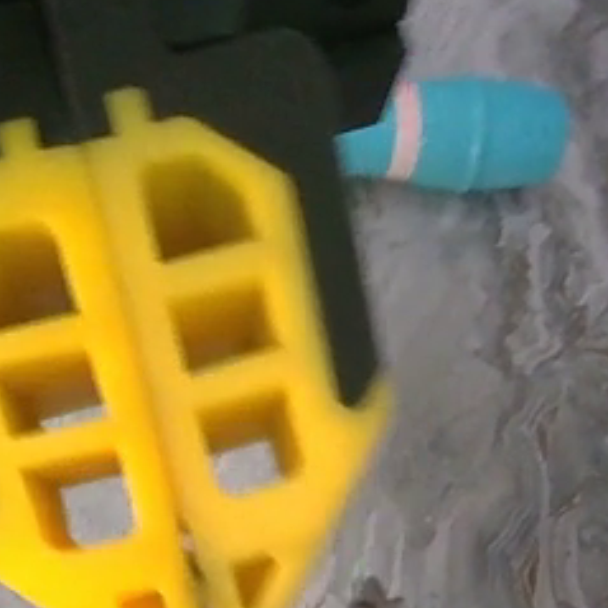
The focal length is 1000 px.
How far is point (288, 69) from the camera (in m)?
0.10
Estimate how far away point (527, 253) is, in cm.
40.4
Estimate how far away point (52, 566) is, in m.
0.10
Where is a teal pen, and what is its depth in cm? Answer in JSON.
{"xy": [469, 138], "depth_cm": 37.9}
